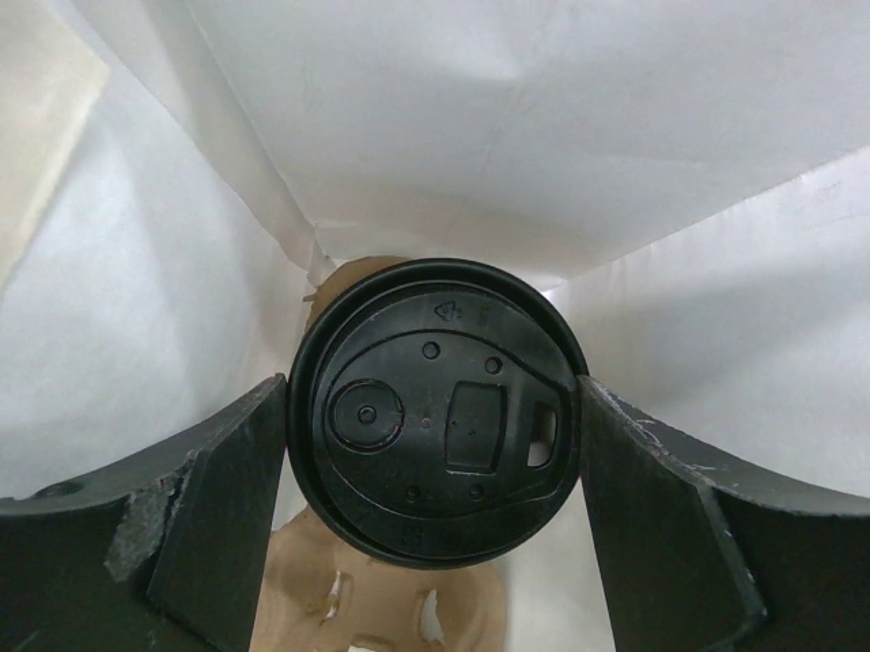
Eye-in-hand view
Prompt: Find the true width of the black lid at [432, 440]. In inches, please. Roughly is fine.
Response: 3

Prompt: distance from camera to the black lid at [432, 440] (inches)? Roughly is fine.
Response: 5

